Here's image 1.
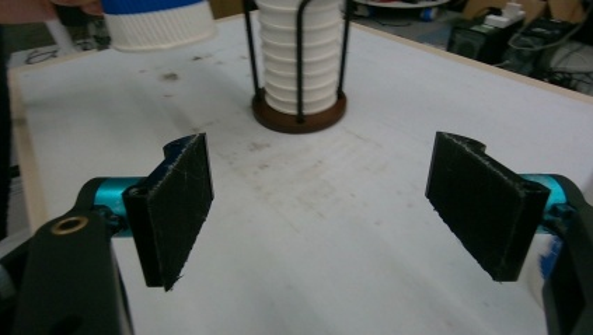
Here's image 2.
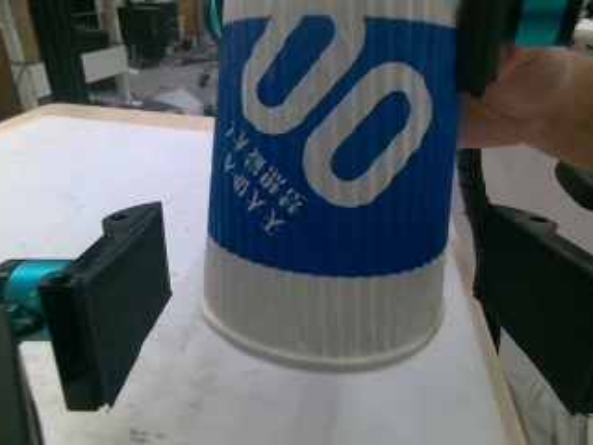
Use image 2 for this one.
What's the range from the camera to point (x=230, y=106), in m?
0.096 meters
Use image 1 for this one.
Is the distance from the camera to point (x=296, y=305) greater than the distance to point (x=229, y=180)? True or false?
false
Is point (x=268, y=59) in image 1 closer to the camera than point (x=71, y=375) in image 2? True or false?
false
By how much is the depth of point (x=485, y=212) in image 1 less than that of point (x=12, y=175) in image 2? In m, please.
0.297 meters
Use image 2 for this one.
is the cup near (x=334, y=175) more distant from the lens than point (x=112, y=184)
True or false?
false
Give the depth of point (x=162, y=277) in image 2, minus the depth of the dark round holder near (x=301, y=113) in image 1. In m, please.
-0.203 meters
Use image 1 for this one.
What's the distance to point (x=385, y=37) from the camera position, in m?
0.513 meters
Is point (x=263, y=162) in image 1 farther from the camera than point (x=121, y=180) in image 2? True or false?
false
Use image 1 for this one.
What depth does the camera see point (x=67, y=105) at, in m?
0.366 meters
